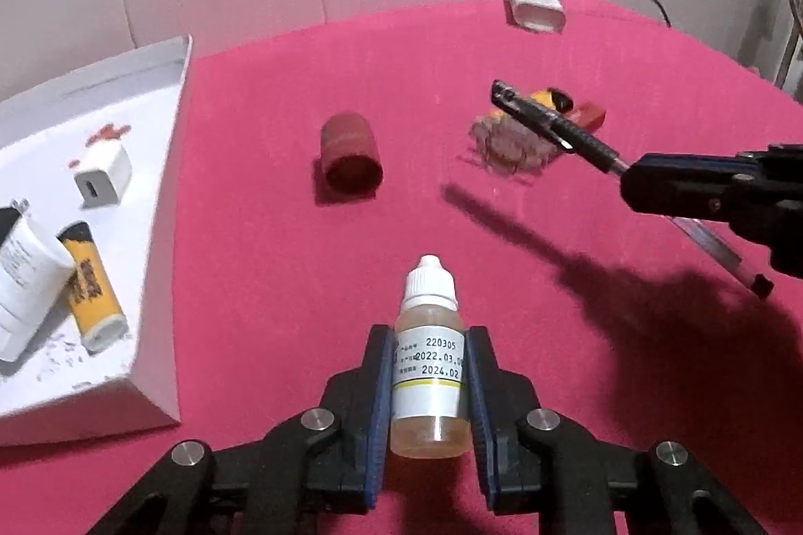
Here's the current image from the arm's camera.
the small dropper bottle at pixel (429, 425) est. width: 1.8 centimetres
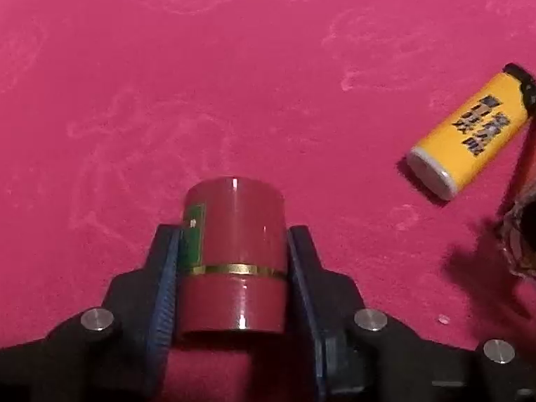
the dark red cylindrical can at pixel (233, 230) est. width: 2.7 centimetres
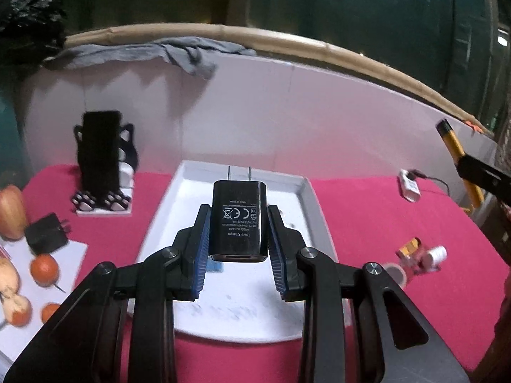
the black travel charger at pixel (239, 215) est. width: 2.8 centimetres
